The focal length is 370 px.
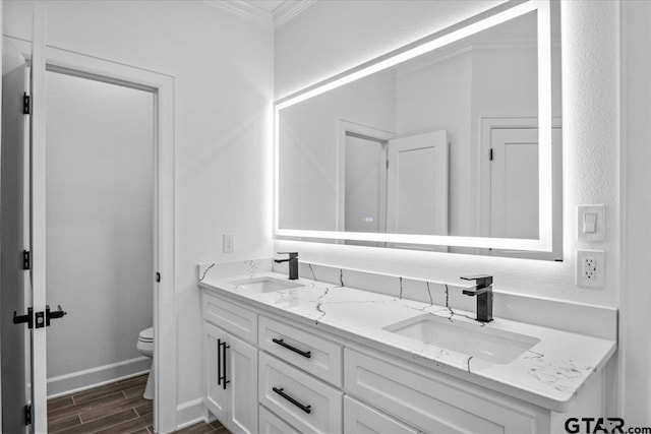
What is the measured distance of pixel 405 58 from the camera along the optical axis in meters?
1.83

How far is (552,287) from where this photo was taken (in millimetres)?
1335

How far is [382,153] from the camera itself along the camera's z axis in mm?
1934

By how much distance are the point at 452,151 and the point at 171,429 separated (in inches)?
85.3

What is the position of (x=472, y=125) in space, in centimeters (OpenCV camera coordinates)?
(62, -39, 157)

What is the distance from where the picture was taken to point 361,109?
6.76ft

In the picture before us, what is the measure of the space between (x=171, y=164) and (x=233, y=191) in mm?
427

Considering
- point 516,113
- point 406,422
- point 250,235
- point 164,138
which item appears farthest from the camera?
point 250,235

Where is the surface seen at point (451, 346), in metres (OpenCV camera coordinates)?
(0.48, 0.49, 1.42)

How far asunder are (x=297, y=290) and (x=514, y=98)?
1361 millimetres

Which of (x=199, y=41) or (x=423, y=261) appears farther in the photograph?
(x=199, y=41)

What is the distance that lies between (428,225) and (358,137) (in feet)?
2.16

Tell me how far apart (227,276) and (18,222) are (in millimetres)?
1111

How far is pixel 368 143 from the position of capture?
2012mm

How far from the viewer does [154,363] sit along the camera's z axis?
7.13ft

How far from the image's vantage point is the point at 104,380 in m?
2.73

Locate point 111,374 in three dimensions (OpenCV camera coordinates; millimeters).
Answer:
(-1594, 1174, 2758)

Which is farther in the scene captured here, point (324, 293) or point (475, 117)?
point (324, 293)

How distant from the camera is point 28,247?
53.4 inches

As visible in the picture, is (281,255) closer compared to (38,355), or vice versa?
(38,355)

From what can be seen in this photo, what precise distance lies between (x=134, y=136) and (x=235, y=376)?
2.04 m

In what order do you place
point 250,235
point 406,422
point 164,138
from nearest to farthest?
point 406,422
point 164,138
point 250,235

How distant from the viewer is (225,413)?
204cm
